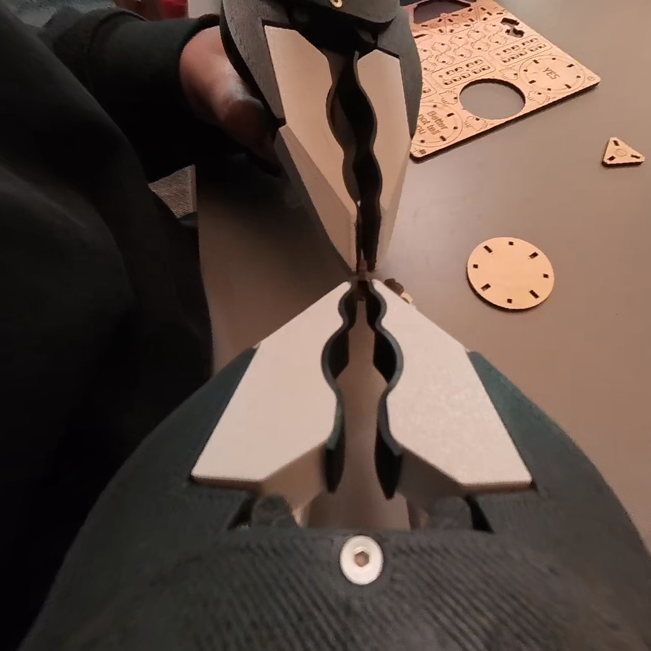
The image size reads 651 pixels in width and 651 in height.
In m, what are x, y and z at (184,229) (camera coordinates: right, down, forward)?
(-0.094, -0.066, 0.253)

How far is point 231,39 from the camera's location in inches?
5.34

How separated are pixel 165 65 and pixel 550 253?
26.2 centimetres

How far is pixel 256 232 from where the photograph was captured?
25.3 cm

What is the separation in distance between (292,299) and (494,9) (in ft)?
1.185

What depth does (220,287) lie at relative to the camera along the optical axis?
23.9 centimetres

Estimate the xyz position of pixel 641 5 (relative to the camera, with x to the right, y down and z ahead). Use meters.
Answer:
(0.310, -0.314, 0.305)

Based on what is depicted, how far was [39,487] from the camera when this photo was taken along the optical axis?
0.145 m

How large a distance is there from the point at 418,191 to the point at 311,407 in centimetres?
21.8

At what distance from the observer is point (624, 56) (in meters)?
0.280

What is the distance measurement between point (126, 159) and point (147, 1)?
1.830 m

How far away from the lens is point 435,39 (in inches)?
12.34

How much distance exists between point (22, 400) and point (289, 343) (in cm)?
10.0

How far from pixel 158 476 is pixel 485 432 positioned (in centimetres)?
6.3

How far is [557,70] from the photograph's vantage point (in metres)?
0.277

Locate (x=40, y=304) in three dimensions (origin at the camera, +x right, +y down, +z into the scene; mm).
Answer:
(-101, -8, 140)

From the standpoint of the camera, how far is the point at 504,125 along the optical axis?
0.265 metres

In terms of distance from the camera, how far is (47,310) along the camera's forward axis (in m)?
0.142
